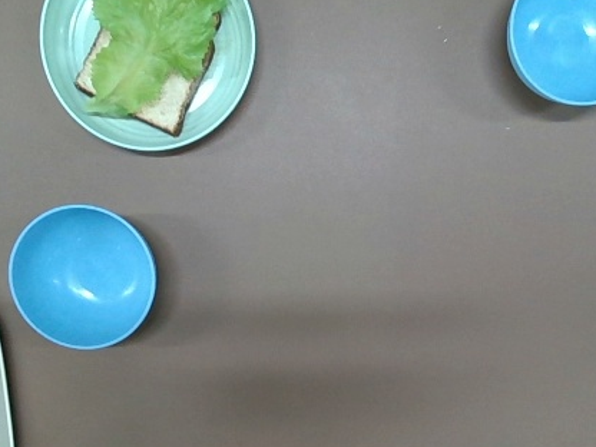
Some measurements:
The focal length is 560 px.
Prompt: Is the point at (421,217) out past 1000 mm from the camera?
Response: no

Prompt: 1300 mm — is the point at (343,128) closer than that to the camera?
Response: yes

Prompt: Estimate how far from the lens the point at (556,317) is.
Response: approx. 553 mm

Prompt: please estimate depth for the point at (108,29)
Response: approx. 507 mm

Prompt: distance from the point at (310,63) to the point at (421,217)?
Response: approx. 184 mm

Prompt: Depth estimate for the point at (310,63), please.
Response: approx. 546 mm

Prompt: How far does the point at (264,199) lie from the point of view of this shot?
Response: approx. 554 mm

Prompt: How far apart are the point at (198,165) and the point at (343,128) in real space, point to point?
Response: approx. 146 mm

